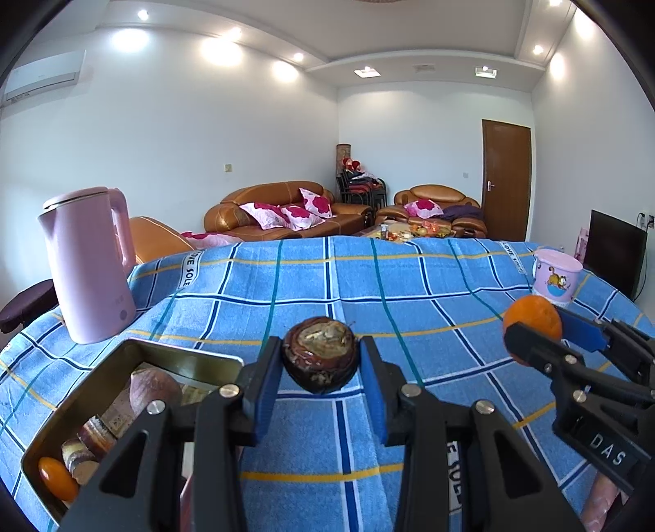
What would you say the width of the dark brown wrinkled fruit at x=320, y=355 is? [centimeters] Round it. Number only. 3
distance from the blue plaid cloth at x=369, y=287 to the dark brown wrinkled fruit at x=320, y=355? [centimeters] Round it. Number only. 27
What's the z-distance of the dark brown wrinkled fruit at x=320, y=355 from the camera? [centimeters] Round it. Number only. 10
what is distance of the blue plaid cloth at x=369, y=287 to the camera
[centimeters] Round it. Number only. 36
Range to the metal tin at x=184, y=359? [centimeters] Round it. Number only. 20
